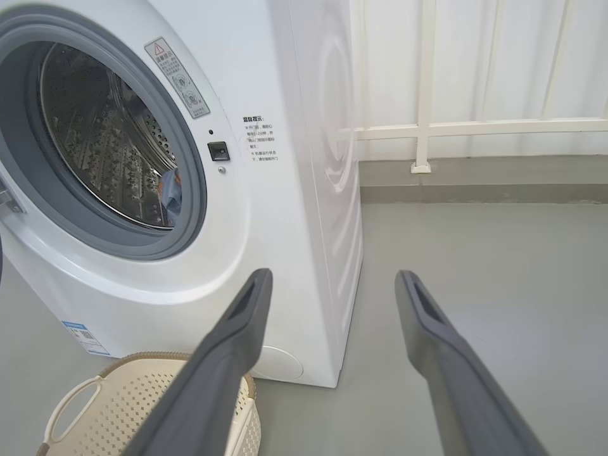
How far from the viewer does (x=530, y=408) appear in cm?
46.2

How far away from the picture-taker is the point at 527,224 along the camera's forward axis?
2.898 ft

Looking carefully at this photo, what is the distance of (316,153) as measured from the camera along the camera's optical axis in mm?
387

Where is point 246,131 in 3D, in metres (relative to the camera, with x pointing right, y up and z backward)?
(-0.057, 0.096, -0.313)

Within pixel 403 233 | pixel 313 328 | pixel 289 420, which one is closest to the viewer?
pixel 313 328

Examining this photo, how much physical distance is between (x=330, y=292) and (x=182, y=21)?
0.37m

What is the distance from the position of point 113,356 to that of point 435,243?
838 millimetres

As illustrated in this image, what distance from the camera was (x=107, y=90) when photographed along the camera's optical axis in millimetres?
644

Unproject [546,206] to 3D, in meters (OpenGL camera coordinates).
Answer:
(0.783, 0.068, -0.945)

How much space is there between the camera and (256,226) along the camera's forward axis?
376 millimetres

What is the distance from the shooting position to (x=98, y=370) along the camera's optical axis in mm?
696

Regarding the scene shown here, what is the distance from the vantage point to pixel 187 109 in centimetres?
33.5

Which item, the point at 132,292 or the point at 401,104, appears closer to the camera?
the point at 132,292

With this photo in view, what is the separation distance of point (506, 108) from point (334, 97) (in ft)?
2.66

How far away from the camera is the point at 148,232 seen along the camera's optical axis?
1.679 ft

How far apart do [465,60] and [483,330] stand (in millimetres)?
797

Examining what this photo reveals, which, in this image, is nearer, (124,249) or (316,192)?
(316,192)

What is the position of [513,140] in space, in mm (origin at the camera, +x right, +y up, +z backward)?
(740, 310, -1041)

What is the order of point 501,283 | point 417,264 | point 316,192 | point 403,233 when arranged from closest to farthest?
point 316,192
point 501,283
point 417,264
point 403,233

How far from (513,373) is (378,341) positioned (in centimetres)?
24.2

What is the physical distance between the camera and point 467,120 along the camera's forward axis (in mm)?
999

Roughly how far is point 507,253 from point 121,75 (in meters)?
0.89

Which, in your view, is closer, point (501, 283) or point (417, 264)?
point (501, 283)
